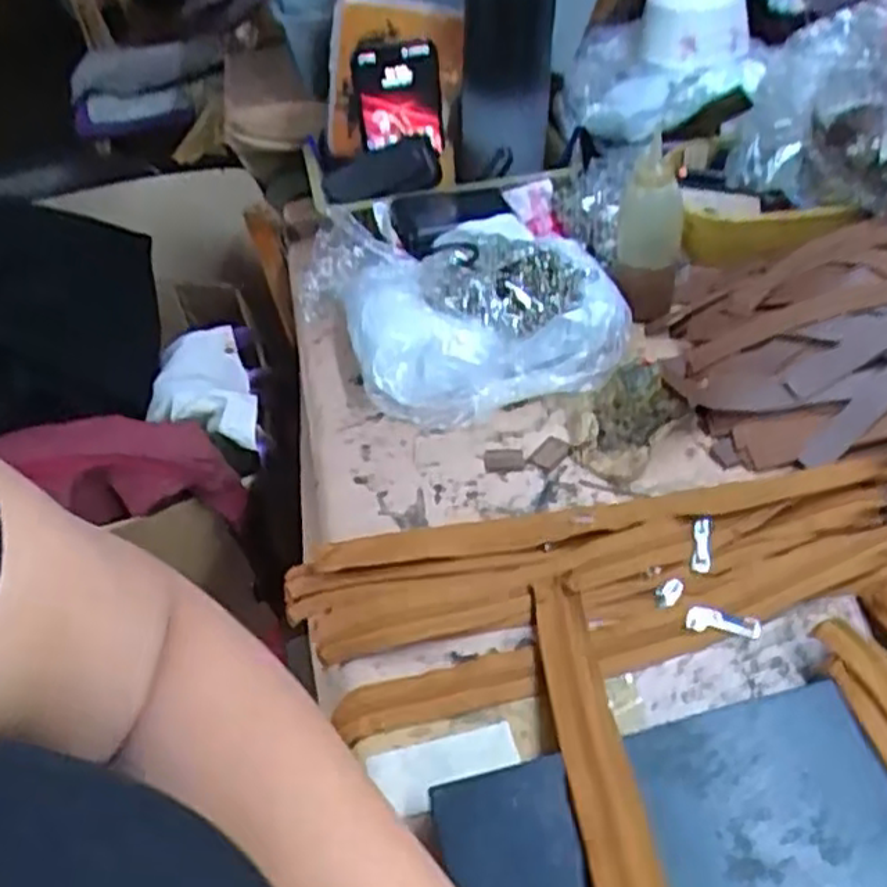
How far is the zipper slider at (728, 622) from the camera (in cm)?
49.2
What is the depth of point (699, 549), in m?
0.526
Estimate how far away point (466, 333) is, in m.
0.635
